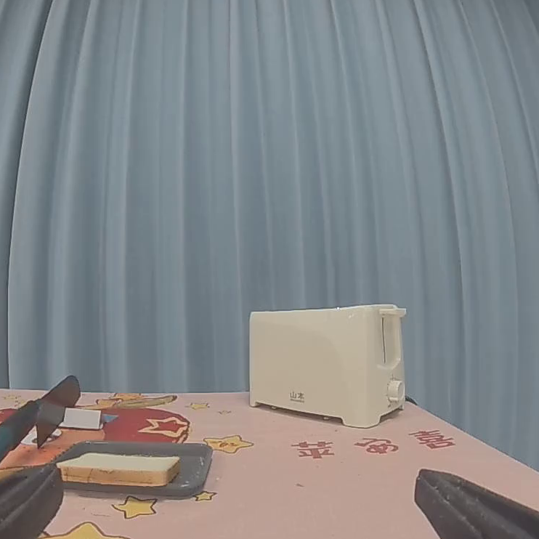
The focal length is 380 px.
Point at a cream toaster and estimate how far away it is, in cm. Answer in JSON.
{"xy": [317, 359], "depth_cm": 51.0}
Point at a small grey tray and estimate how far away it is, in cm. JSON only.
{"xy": [195, 457], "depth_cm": 35.6}
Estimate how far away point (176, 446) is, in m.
0.379
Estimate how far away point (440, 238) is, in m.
1.204
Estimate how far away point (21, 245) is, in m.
1.182
